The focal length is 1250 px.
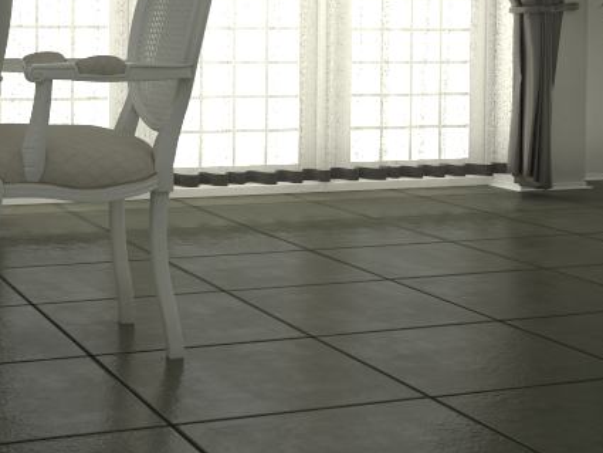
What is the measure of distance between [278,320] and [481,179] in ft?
11.2

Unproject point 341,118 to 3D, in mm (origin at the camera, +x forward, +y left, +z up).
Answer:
(6120, -193, 524)

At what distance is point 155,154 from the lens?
3.09 meters

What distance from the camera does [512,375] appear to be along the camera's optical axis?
311 centimetres

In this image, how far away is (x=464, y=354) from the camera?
10.8 ft

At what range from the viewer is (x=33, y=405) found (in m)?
2.74

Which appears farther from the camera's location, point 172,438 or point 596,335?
point 596,335

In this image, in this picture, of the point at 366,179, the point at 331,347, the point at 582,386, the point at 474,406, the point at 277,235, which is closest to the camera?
the point at 474,406

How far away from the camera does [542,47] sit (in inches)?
243

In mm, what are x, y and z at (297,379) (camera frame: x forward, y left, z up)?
(3008, 14, -353)

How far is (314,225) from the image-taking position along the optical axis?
5344 mm

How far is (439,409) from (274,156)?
3.17 m

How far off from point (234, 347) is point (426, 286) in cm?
103

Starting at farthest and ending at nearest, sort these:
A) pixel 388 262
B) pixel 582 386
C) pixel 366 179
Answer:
pixel 366 179
pixel 388 262
pixel 582 386

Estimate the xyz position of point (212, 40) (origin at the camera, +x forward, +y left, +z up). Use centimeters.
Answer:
(575, 41, 86)

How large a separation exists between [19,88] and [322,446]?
10.6ft

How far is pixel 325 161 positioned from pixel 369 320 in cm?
245

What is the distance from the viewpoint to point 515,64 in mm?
6268

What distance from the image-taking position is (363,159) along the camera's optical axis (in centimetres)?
619

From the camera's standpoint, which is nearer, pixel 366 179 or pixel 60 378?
pixel 60 378

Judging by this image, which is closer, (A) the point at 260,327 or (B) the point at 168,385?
(B) the point at 168,385

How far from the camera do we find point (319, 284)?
4.11 meters

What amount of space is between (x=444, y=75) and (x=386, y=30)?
40 centimetres
